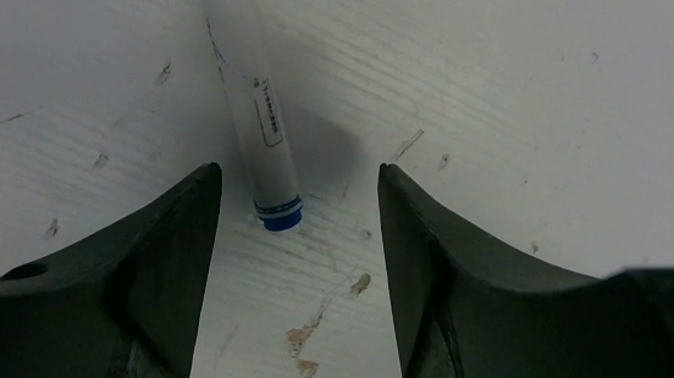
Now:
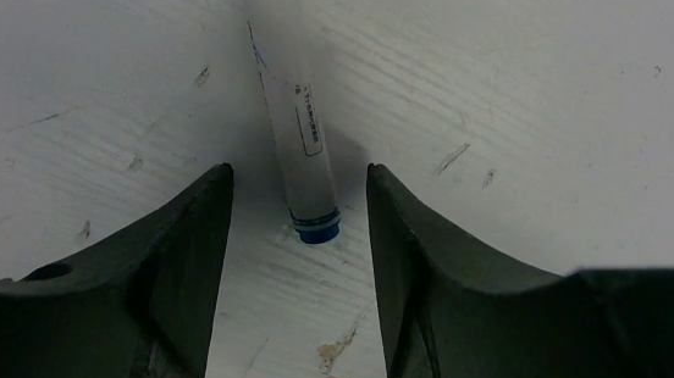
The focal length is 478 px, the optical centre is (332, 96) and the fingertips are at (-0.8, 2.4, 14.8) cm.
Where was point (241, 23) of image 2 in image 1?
[200, 21]
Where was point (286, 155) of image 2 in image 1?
[247, 146]
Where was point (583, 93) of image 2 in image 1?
[527, 80]
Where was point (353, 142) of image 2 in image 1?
[311, 131]
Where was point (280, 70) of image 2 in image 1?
[238, 65]
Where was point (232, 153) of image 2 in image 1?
[194, 146]
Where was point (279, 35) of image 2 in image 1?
[236, 32]
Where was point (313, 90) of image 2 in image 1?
[271, 83]
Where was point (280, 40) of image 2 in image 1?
[237, 36]
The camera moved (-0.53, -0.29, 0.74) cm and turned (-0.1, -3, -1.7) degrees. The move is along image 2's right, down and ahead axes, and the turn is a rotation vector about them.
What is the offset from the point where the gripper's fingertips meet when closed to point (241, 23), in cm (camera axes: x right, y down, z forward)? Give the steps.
Match in image 1: (200, 21)
Lens distortion: small
With the camera's turn undone = (200, 21) rotated by (0.1, 3, 1.7) degrees = (229, 18)
Shift in x = 229 - 241 = -12 px
Pixels from centre = 229 - 332 = -103 px
Depth = (focal length * move right - pixels from centre * move ahead) / shift = (478 * (-0.53) - (-103) * 0.74) / (-12) = (-253.34 - (-76.22)) / (-12) = -177.12 / (-12) = 14.8 cm
Right of the camera = (x - centre x) * depth / focal length = (241 - 332) * 14.8 / 478 = -2.8 cm
Down from the camera = (y - centre y) * depth / focal length = (23 - 96) * 14.8 / 478 = -2.3 cm
Offset = (right, down, depth) - fingertips = (-2.8, -2.3, 14.8) - (-0.8, 2.4, 14.8) = (-2.0, -4.7, 0.0) cm
Between the fingers? no
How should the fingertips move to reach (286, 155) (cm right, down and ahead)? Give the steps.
Match in image 1: (247, 146)
Lens distortion: small
With the camera's turn undone = (247, 146) rotated by (0.1, 3, 1.7) degrees = (271, 143)
Shift in x = 271 - 286 = -15 px
Pixels from centre = 271 - 332 = -61 px
Depth = (focal length * move right - pixels from centre * move ahead) / shift = (478 * (-0.53) - (-61) * 0.74) / (-15) = (-253.34 - (-45.14)) / (-15) = -208.2 / (-15) = 13.9 cm
Right of the camera = (x - centre x) * depth / focal length = (286 - 332) * 13.9 / 478 = -1.3 cm
Down from the camera = (y - centre y) * depth / focal length = (155 - 96) * 13.9 / 478 = 1.7 cm
Offset = (right, down, depth) - fingertips = (-1.3, 1.7, 13.9) - (-0.8, 2.4, 14.8) = (-0.5, -0.7, -0.9) cm
Between the fingers? maybe
